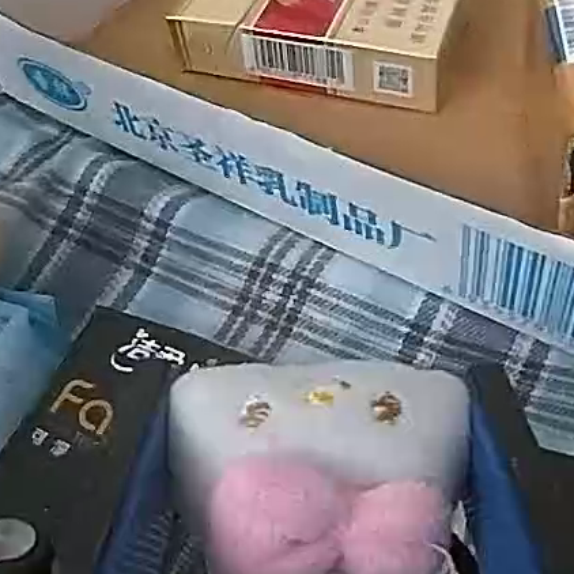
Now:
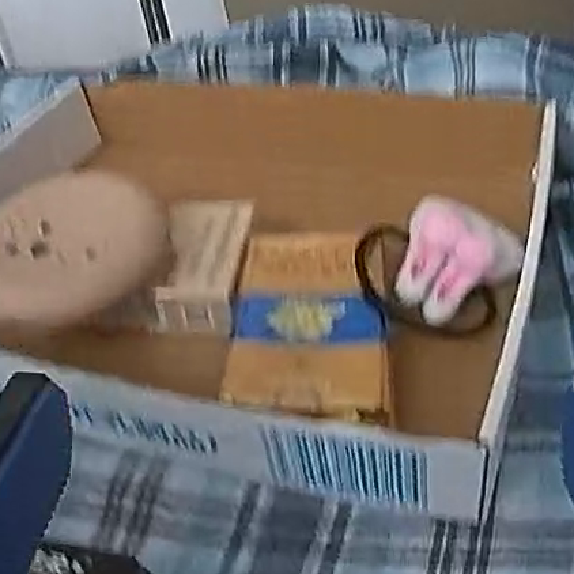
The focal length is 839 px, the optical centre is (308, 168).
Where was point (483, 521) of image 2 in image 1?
out of view
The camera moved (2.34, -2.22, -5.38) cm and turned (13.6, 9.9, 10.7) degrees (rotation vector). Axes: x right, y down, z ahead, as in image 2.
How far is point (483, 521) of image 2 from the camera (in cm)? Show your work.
Same point in image 1: out of view, so can't triangulate
Estimated depth ~ 22.8 cm
